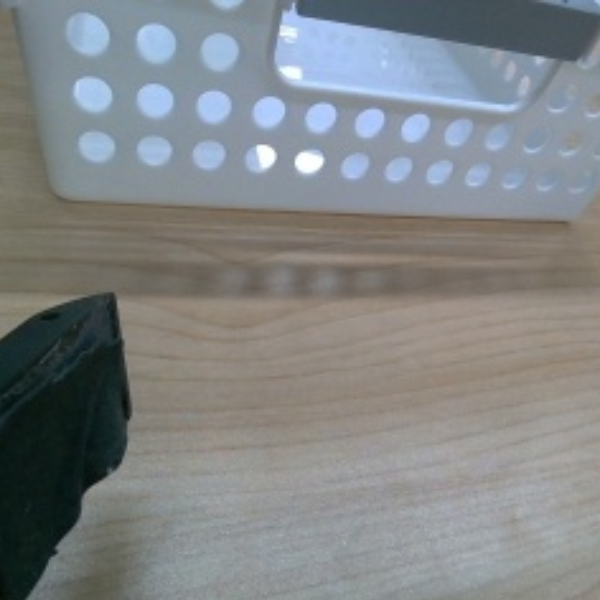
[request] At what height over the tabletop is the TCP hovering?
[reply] 3.7 cm
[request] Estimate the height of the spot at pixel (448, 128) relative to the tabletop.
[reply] 3.9 cm
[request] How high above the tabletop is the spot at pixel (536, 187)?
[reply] 1.9 cm
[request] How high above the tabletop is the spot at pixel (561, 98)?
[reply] 5.3 cm
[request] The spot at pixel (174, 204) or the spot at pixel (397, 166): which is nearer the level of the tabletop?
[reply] the spot at pixel (174, 204)
